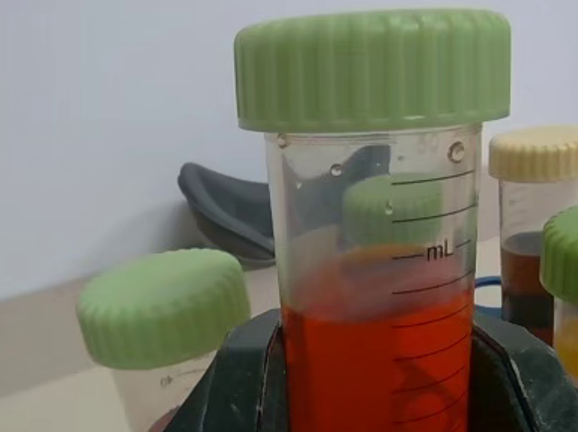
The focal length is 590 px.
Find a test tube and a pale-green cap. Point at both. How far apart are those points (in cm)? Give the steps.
Test tube: at (371, 104), depth ≈ 6.6 cm
Pale-green cap: at (392, 68), depth ≈ 6.5 cm
Gap in the image plane ≈ 0.4 cm
Depth gap = 6.6 - 6.5 = 0.1 cm
Straight-line distance = √(gap in the image plane² + depth gap²) = √(0.4² + 0.1²) = 0.4 cm
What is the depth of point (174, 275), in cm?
13.9
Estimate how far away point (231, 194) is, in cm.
53.4
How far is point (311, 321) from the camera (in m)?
0.081
